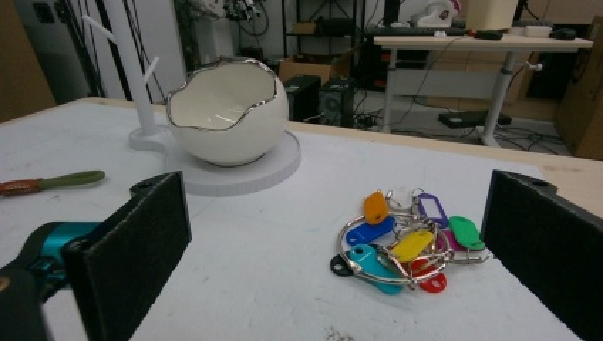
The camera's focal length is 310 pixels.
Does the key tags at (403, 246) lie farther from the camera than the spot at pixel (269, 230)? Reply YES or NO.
NO.
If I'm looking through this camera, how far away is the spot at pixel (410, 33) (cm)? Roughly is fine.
The camera is 138cm from the spot at pixel (410, 33).
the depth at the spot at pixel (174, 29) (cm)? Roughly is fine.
I'd say 217cm.
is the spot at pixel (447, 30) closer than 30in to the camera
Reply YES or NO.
NO.
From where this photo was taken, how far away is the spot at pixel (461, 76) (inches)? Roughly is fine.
Approximately 69in.
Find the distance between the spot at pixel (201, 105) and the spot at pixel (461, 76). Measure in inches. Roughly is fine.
It comes to 70in.
